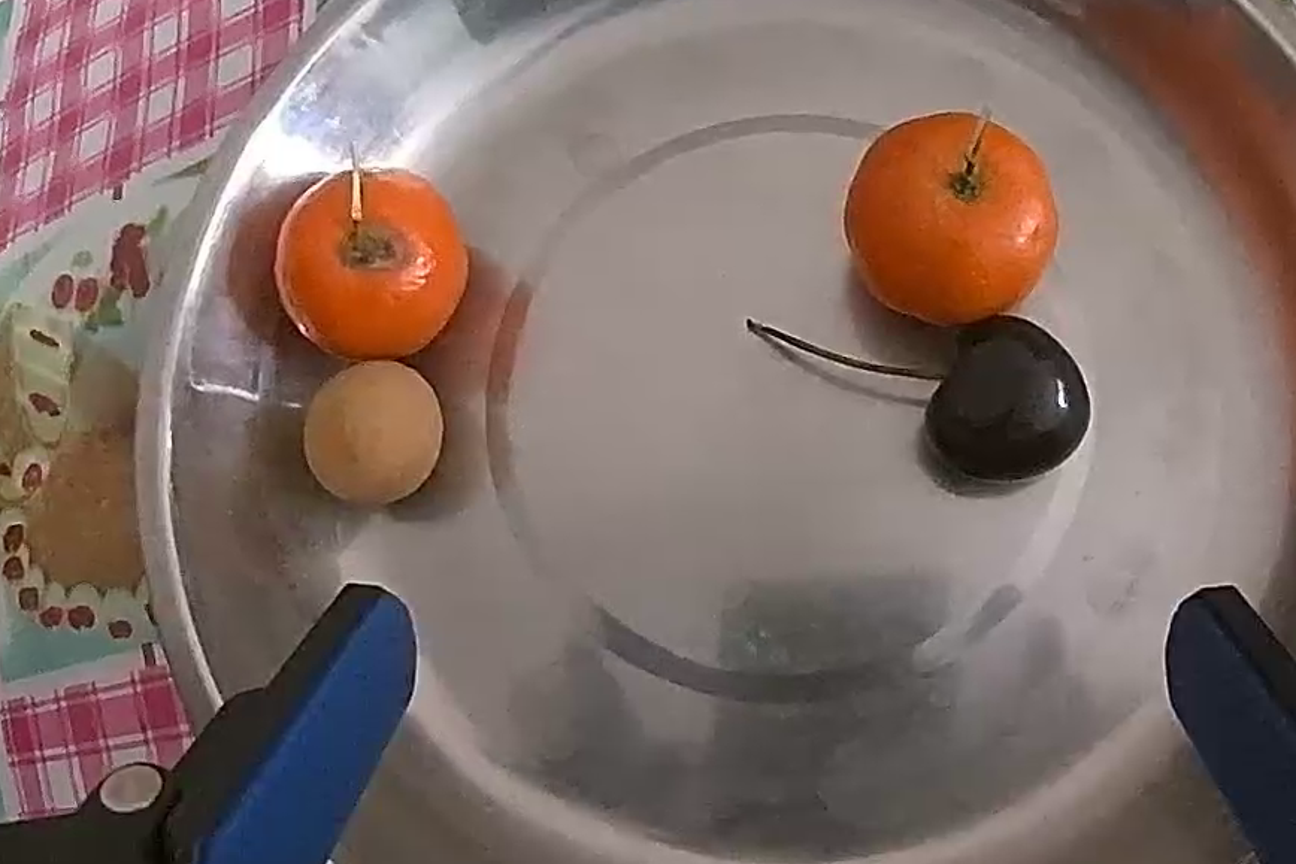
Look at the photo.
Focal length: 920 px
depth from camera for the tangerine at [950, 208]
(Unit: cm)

Approx. 14.4 cm.

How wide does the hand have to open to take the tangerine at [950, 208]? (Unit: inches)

Approx. 1.4 in.

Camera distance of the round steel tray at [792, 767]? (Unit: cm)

Approx. 14.4 cm.

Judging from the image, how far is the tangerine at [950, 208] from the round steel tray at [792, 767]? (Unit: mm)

Approx. 97 mm.

